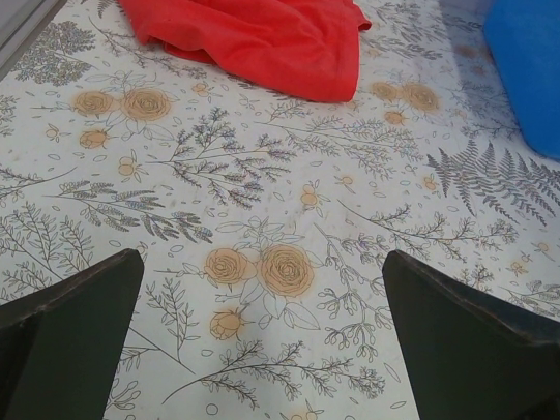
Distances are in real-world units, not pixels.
The vector from the spot at <111, 179> to the spot at <159, 337> has a length of 12.0 cm.
From where the picture was taken, the spot at <159, 337> is about 23.0 cm away.
Out of the spot at <111, 179> and the spot at <8, 286>, closest to the camera is the spot at <8, 286>.
Measured from the camera, the farther of the spot at <440, 373> and the spot at <302, 38> is the spot at <302, 38>.
From the viewpoint of this photo, the spot at <345, 345> is 25.3 cm away.
